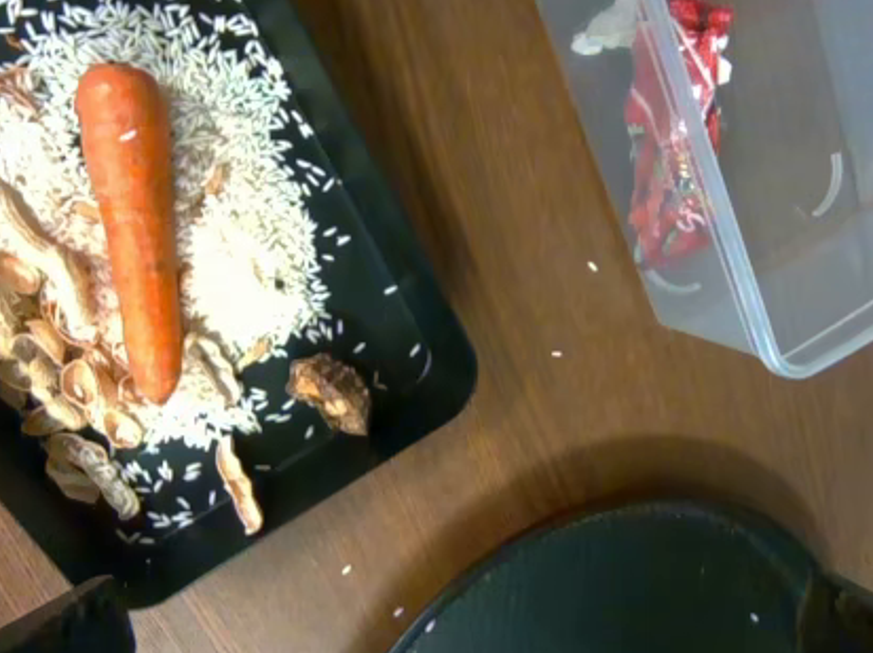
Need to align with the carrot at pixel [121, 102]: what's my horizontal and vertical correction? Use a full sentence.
For the TCP to aim directly at the carrot, the required in-plane correction is 0.127 metres to the left and 0.050 metres up.
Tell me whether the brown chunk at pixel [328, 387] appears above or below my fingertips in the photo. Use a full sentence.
In the photo, the brown chunk at pixel [328, 387] is above the fingertips.
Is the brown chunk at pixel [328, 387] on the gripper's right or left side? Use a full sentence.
The brown chunk at pixel [328, 387] is positioned to the gripper's left.
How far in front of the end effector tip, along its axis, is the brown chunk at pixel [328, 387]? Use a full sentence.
The fingertips would come level with the brown chunk at pixel [328, 387] after a forward move of 0.200 metres.
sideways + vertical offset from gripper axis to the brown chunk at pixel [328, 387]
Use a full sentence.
The in-plane displacement from the gripper axis to the brown chunk at pixel [328, 387] amounts to 0.062 metres to the left and 0.070 metres down.
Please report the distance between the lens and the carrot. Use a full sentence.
Measured from the camera, the carrot is 0.249 metres away.
